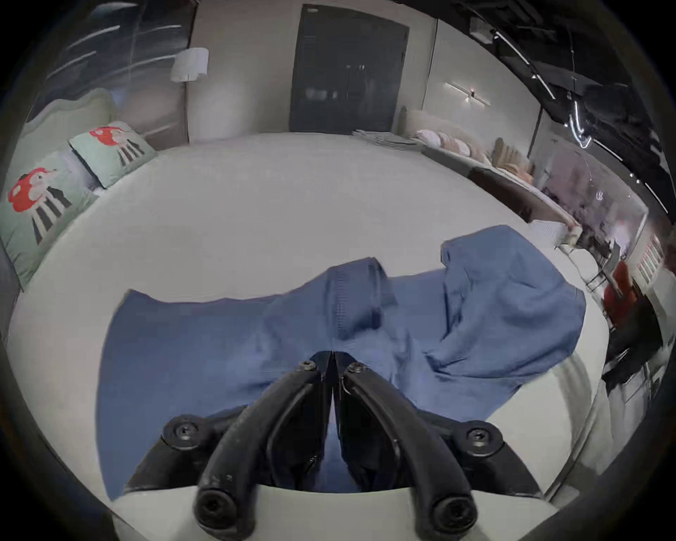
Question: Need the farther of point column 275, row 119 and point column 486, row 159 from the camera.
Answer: Point column 486, row 159.

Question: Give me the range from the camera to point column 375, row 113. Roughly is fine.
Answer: 219 cm.

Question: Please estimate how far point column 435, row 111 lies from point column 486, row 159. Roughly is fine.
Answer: 113 cm.

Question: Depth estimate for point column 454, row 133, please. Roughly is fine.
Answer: 228 cm.

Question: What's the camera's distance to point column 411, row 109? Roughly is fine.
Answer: 207 cm.

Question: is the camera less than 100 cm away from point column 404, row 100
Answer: No.

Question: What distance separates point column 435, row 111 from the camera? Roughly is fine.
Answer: 221 cm.

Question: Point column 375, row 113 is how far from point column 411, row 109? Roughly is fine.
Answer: 52 cm.

